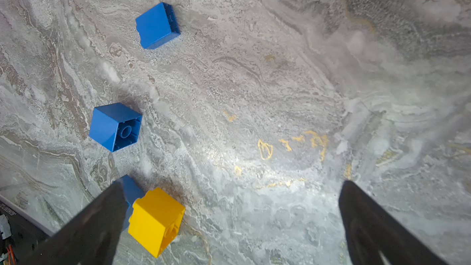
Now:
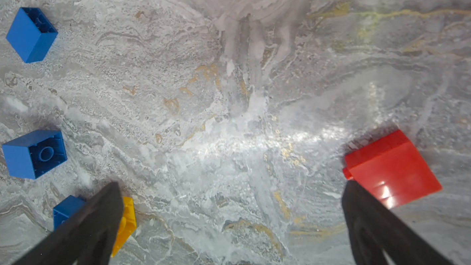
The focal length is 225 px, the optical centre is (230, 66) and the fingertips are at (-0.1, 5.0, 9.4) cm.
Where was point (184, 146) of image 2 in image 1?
[260, 190]
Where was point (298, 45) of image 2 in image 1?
[426, 163]
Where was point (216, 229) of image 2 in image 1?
out of view
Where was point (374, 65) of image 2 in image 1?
out of view
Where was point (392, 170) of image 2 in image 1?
out of view
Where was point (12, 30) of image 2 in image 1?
[145, 16]
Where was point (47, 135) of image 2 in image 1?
[133, 116]
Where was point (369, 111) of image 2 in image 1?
out of view
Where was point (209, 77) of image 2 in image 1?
[315, 144]
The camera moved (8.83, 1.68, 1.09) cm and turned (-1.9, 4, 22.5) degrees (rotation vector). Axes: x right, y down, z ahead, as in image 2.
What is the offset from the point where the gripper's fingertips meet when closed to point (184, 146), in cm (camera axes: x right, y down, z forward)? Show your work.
In image 1: (260, 190)
Lens distortion: small
With the camera's turn undone = (260, 190) rotated by (1.9, -4, -22.5) degrees = (286, 162)
Disparity in x = 286 − 184 = 102 px
Pixels from centre = 286 − 230 = 56 px
Depth = (focal length × move right − pixels from centre × move ahead) / disparity = (225 × 8.83 − 56 × 1.09) / 102 = (1986.75 − 61.04) / 102 = 1925.71 / 102 = 18.9 cm
Right of the camera ≈ -3.9 cm
Down from the camera ≈ 6.3 cm
Offset = (right, down, depth) − fingertips = (-3.9, 6.3, 18.9) − (-0.1, 5.0, 9.4) = (-3.8, 1.3, 9.5) cm
Is that point where the fingertips would close? no
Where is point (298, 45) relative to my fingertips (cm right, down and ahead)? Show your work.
In image 1: (426, 163)
Lens distortion: small
With the camera's turn undone = (426, 163) rotated by (1.9, -4, -22.5) degrees = (418, 76)
Disparity in x = 418 − 298 = 120 px
Pixels from centre = 418 − 230 = 188 px
Depth = (focal length × move right − pixels from centre × move ahead) / disparity = (225 × 8.83 − 188 × 1.09) / 120 = (1986.75 − 204.92) / 120 = 1781.83 / 120 = 14.8 cm
Right of the camera = (x − centre x) × depth / focal length = (298 − 230) × 14.8 / 225 = 4.5 cm
Down from the camera = (y − centre y) × depth / focal length = (45 − 66) × 14.8 / 225 = -1.4 cm
Offset = (right, down, depth) − fingertips = (4.5, -1.4, 14.8) − (-0.1, 5.0, 9.4) = (4.6, -6.4, 5.4) cm
Is that point where the fingertips would close? no
